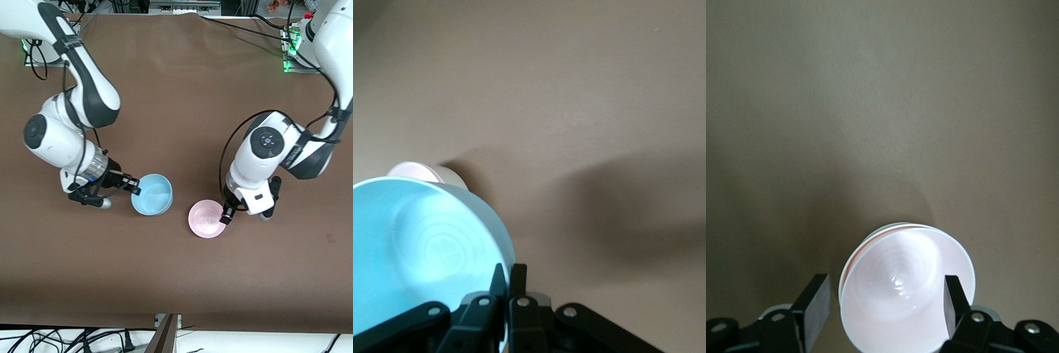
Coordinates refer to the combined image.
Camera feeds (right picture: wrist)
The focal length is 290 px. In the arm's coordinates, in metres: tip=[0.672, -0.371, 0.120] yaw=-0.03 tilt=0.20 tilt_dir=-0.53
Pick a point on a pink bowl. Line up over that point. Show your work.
Pink bowl: at (907, 290)
Where the gripper would land: (875, 233)
Offset right in the image ~ 0.030 m
Offset up in the image ~ -0.066 m
Image right, in the arm's axes = (cos(yaw), sin(yaw)) = (cos(-0.03), sin(-0.03)) = (1.000, -0.030)
Image up, in the arm's axes = (-sin(yaw), cos(yaw)) = (0.030, 1.000)
Move = offset right * image right + offset up * image up = 0.030 * (1.000, -0.030) + (-0.066) * (0.030, 1.000) = (0.028, -0.067) m
Goal = tip + move = (0.672, -0.371) + (0.028, -0.067) = (0.700, -0.438) m
Distance to move = sqrt(0.028**2 + (-0.067)**2) = 0.073 m
Lined up before moving (within 0.02 m)? 0.073 >= 0.02, so no
